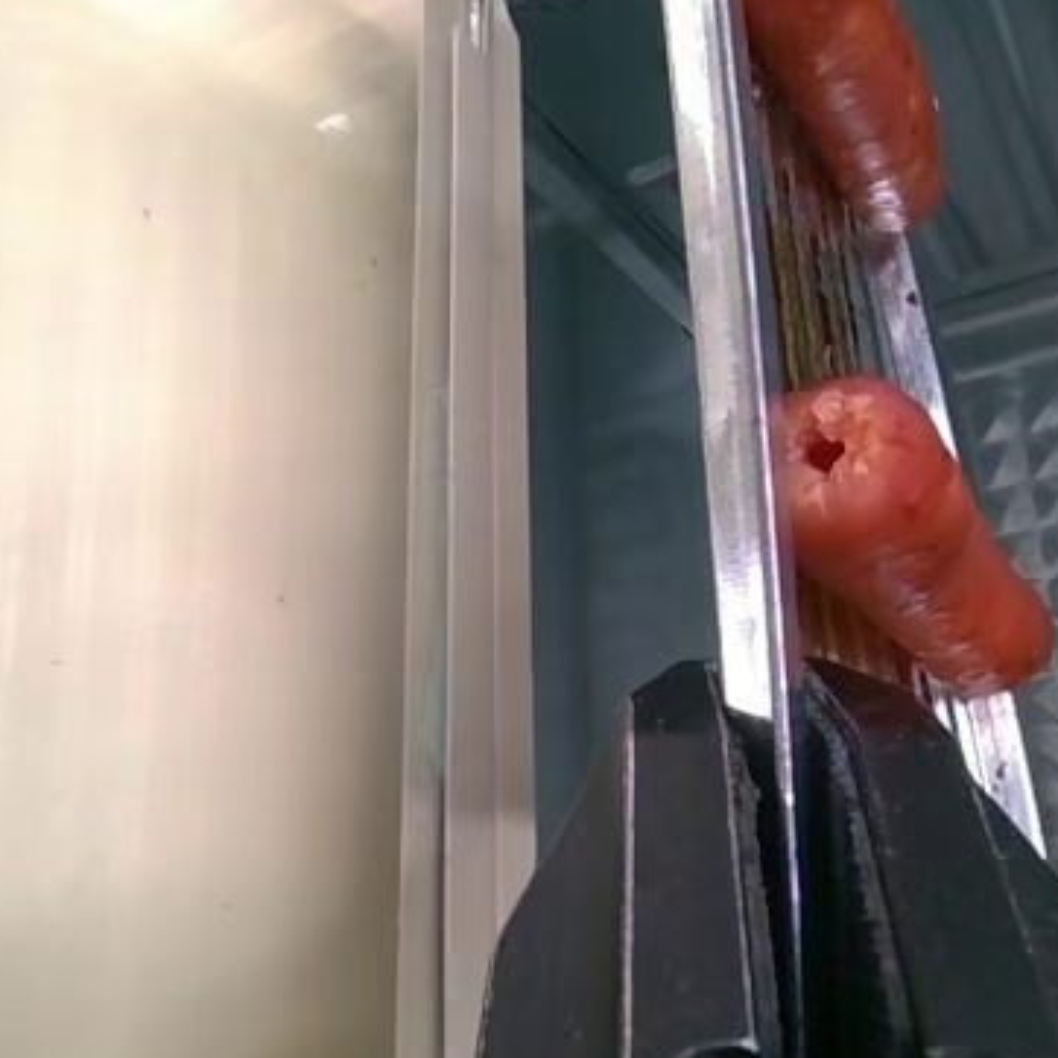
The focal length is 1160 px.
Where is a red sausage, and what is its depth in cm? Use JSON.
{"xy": [884, 510], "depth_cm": 10.1}
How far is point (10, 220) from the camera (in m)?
0.180
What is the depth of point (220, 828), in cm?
18.7
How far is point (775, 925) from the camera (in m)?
0.075
